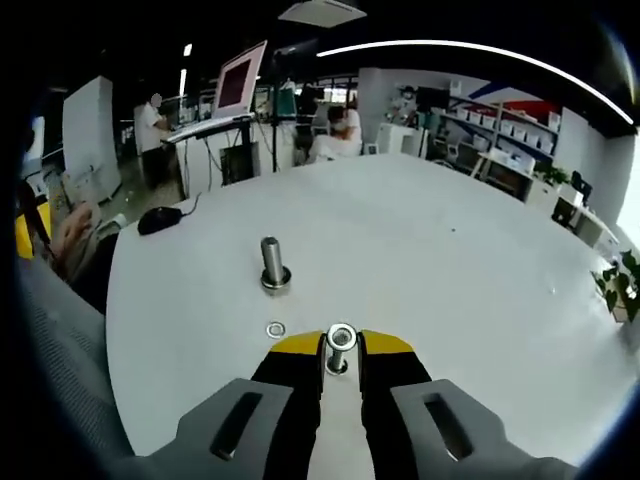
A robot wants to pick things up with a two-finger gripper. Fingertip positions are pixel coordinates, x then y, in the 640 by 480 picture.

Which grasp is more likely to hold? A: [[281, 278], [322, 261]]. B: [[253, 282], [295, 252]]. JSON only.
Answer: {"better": "B", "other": "slips"}

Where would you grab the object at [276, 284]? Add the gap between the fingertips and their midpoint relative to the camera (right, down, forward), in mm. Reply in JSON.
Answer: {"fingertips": [[254, 268], [291, 261]], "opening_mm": 40, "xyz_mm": [-66, 29, 216]}

